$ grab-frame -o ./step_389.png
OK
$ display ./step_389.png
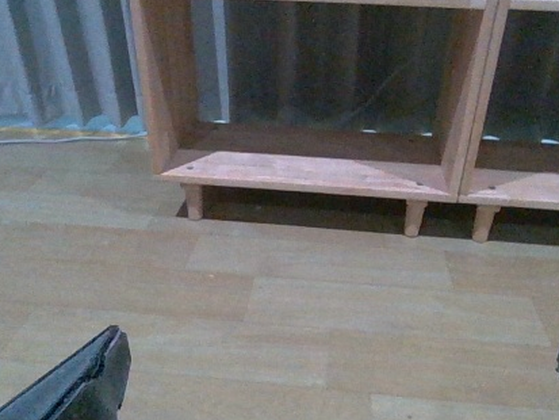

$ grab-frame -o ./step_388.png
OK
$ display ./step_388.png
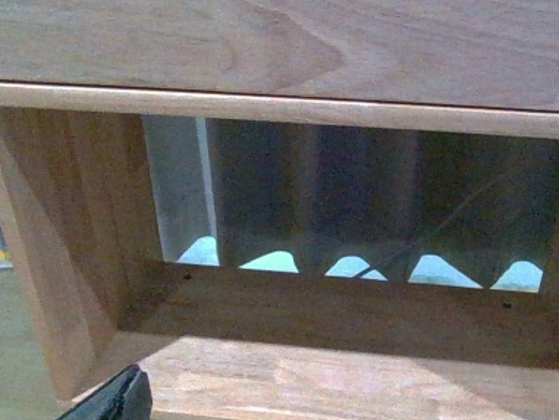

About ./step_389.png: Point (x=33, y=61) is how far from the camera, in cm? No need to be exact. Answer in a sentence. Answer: The camera sees point (x=33, y=61) at a depth of 139 centimetres.
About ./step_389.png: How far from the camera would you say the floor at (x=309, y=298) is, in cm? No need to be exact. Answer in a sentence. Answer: The distance from the camera to the floor at (x=309, y=298) is 94 centimetres.
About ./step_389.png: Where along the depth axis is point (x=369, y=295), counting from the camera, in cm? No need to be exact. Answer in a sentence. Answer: From where the picture was taken, point (x=369, y=295) is about 95 centimetres away.
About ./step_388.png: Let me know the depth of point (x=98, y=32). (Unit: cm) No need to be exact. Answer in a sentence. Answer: The camera's distance to point (x=98, y=32) comes out to 45 centimetres.
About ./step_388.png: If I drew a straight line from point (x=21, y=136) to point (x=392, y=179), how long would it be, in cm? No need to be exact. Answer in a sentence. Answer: The vector from point (x=21, y=136) to point (x=392, y=179) has a length of 49 centimetres.
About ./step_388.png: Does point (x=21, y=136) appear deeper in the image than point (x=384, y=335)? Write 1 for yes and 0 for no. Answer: 0
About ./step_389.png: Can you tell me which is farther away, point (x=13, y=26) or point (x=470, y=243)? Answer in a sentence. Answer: Measured from the camera, the farther of point (x=13, y=26) and point (x=470, y=243) is point (x=13, y=26).
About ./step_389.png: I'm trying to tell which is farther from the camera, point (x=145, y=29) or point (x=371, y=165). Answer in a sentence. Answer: Comparing point (x=145, y=29) with point (x=371, y=165), the object at greater depth is point (x=371, y=165).
